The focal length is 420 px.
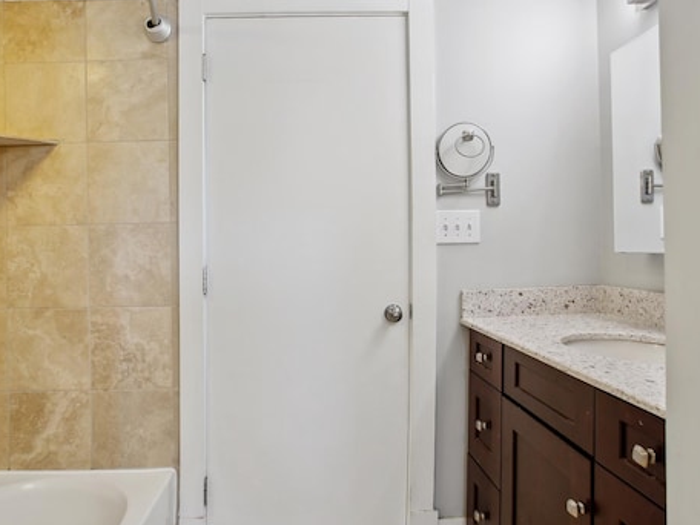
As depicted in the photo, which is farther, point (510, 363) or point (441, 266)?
point (441, 266)

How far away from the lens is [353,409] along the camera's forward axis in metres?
1.60

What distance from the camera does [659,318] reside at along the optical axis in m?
1.46

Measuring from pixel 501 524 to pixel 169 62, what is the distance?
1.96m

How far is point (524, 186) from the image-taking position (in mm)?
1683

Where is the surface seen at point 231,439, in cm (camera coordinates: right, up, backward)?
(-46, -67, -156)

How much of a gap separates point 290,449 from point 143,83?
149 centimetres

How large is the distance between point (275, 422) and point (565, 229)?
4.41 feet

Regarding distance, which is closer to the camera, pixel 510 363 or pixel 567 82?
pixel 510 363

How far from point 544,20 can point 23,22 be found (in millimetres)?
1977

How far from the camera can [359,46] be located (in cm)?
157

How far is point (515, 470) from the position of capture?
1316mm

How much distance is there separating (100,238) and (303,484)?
3.94 ft

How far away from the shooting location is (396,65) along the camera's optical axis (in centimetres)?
159

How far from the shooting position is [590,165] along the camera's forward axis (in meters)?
1.71

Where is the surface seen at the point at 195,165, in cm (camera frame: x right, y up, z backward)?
(-58, 36, -150)

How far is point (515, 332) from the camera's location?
4.57 ft

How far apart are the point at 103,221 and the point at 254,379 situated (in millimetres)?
820

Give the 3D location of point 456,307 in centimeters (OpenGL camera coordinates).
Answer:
(40, -17, -167)

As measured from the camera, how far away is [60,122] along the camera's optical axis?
4.78 feet
